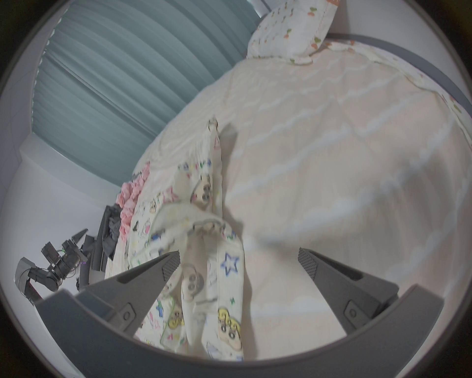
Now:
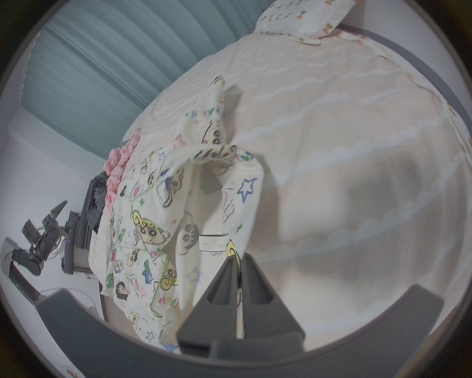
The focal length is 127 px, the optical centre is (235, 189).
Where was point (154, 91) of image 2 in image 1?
[161, 123]
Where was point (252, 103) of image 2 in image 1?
[247, 145]
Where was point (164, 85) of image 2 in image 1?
[169, 116]
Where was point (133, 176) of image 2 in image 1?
[144, 214]
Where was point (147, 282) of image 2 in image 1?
[160, 316]
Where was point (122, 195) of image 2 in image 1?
[134, 230]
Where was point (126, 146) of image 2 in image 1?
[137, 179]
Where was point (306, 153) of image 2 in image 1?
[302, 210]
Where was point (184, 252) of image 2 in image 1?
[189, 299]
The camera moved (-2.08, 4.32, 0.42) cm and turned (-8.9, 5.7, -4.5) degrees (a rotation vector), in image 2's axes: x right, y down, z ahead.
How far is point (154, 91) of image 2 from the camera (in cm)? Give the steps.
In image 1: (161, 123)
Lens distortion: too large to triangulate
Depth ≈ 103.2 cm
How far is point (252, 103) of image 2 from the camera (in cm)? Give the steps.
In image 1: (247, 145)
Lens distortion: too large to triangulate
Depth ≈ 19.4 cm
